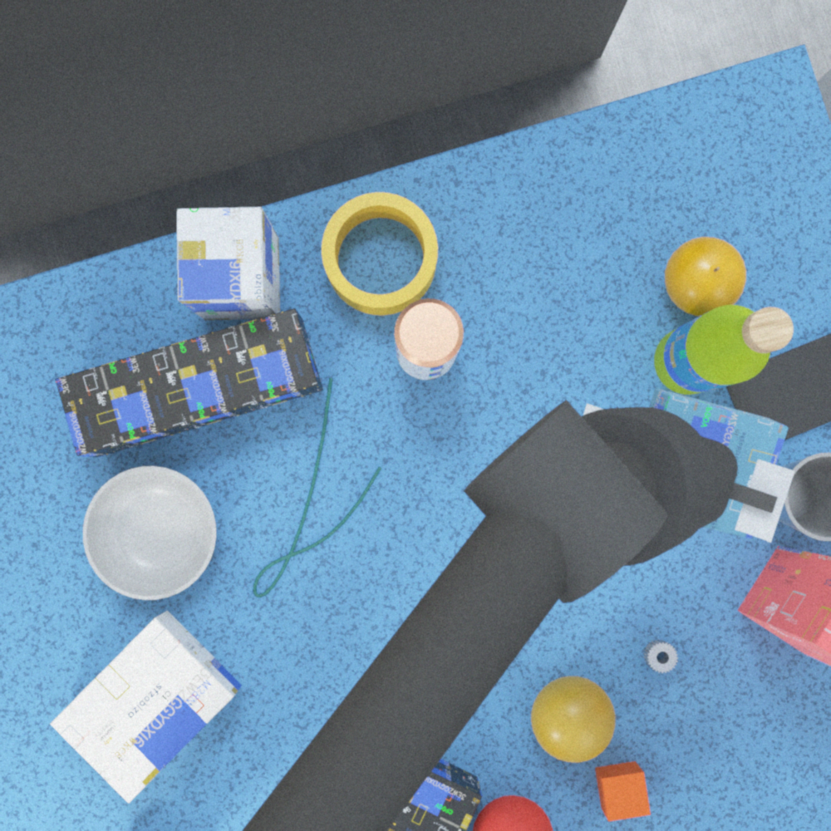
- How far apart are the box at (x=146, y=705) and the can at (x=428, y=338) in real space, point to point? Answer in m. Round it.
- 0.38 meters
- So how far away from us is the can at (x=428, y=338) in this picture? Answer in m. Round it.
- 0.87 meters
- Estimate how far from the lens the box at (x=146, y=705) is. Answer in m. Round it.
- 0.94 meters
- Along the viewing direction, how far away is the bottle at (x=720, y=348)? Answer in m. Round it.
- 0.83 meters
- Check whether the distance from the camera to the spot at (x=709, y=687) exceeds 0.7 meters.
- yes
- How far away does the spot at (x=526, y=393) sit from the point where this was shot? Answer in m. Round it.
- 1.00 meters
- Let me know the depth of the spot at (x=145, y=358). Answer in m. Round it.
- 0.93 meters
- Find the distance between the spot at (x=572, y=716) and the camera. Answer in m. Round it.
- 0.92 meters
